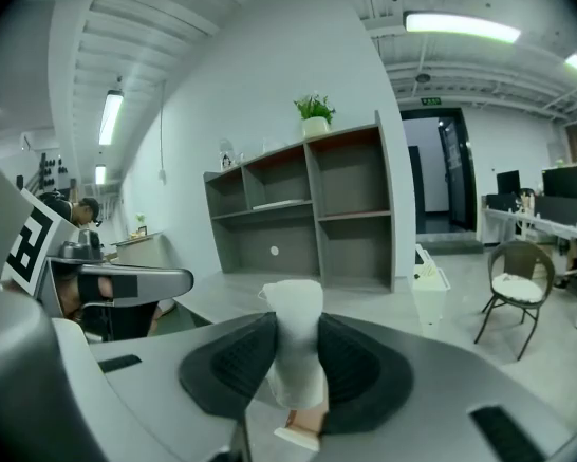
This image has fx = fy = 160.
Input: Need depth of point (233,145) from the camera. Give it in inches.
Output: 32 in
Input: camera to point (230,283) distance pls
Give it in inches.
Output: 29 in
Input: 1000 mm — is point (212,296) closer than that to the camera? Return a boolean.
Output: True
